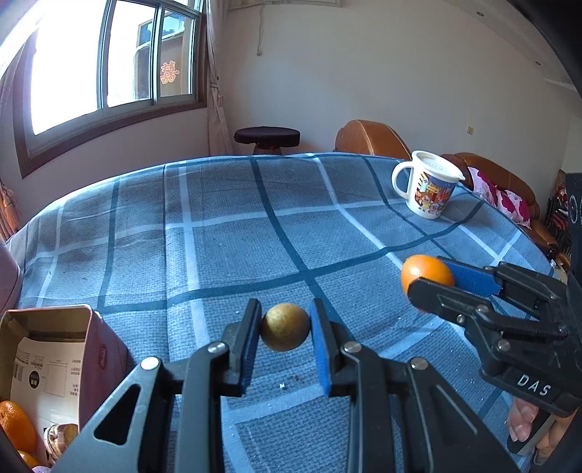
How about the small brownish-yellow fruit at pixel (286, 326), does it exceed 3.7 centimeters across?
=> No
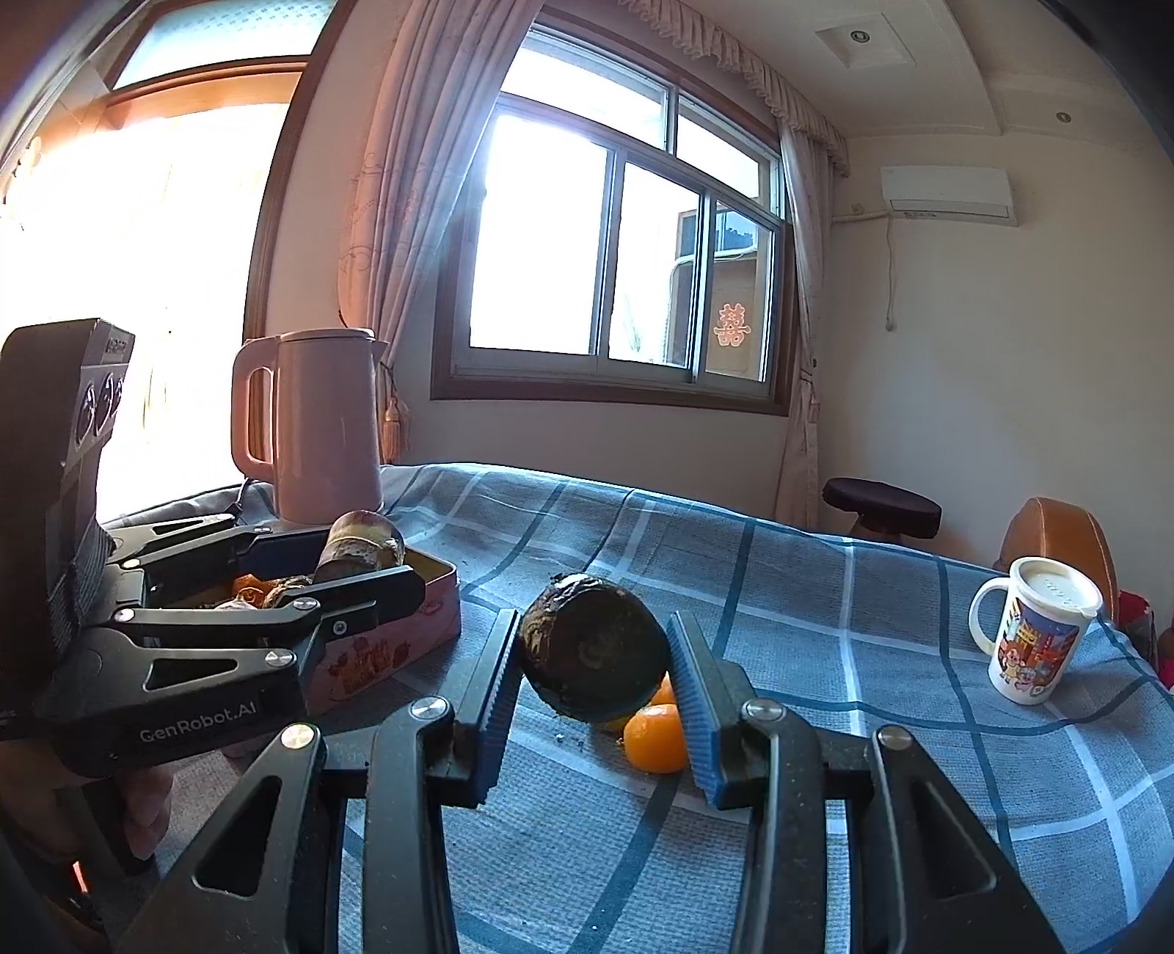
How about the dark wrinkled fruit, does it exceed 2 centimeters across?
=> Yes
